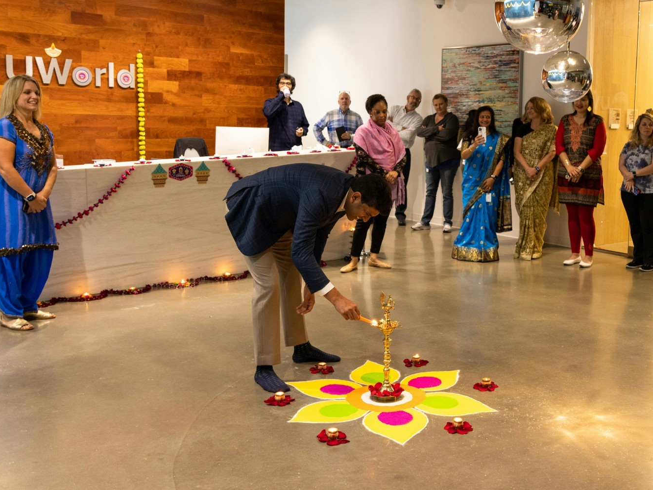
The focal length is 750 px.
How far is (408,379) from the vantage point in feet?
13.4

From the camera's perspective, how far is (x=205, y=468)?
3.08m

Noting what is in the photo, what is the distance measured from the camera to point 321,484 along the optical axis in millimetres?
2928

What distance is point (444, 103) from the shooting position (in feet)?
29.3

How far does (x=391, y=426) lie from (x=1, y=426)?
1.81 metres

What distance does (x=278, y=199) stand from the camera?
3690 millimetres

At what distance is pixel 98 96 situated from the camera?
25.5 feet

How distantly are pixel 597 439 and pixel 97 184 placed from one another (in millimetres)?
4038

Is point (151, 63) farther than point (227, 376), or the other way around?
point (151, 63)

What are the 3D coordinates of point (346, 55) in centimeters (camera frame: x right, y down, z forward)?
(30, -280, 1111)

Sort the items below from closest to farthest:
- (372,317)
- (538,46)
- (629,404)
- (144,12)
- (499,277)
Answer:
1. (538,46)
2. (629,404)
3. (372,317)
4. (499,277)
5. (144,12)

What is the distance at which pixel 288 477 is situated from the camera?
9.79 ft

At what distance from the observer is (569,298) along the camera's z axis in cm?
581

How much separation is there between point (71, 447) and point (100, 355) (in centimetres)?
127

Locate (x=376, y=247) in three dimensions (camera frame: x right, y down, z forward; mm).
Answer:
(460, 25, 6919)

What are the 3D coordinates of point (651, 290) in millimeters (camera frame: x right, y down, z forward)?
(2645, 369, 6084)

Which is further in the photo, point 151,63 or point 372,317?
point 151,63

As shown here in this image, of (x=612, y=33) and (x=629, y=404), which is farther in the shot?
(x=612, y=33)

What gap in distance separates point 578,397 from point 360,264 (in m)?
3.46

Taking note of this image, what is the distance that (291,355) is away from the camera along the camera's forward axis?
456 cm

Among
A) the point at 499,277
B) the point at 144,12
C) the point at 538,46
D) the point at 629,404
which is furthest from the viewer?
the point at 144,12

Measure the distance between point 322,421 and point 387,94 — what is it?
7.41 m

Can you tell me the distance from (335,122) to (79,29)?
3.28 m
